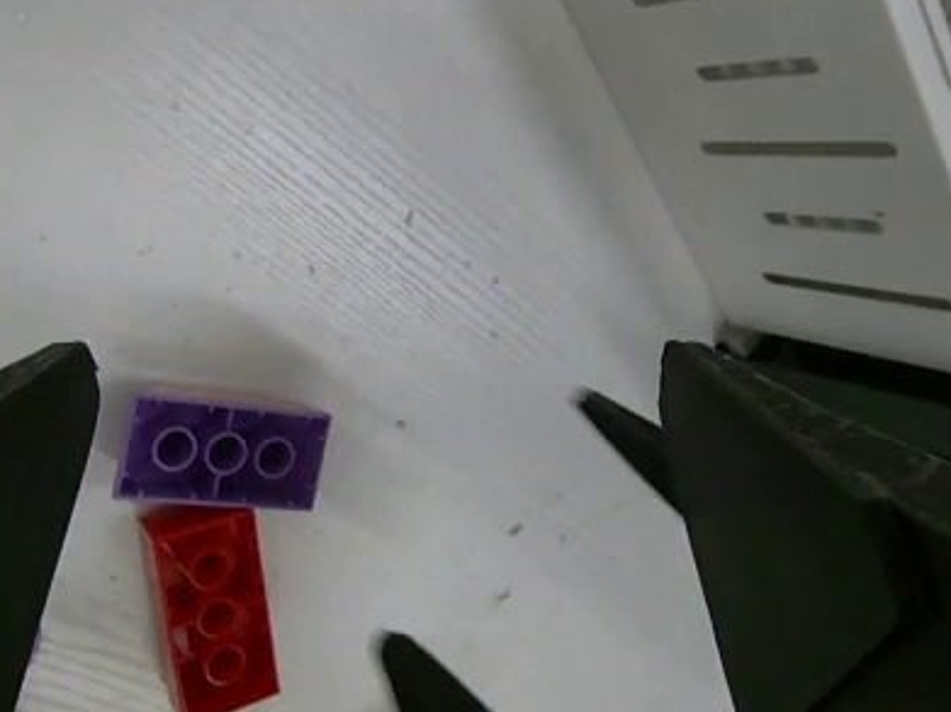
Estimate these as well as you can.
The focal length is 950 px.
Suppose a toy car drives from the red lego at pixel [215, 611] straight to the photo's right side. Does it have to cross the middle of the photo? yes
If a loop walks image rows from top to bottom, which of the purple block at pixel [193, 450] or the red lego at pixel [215, 611] does it hit first? the purple block
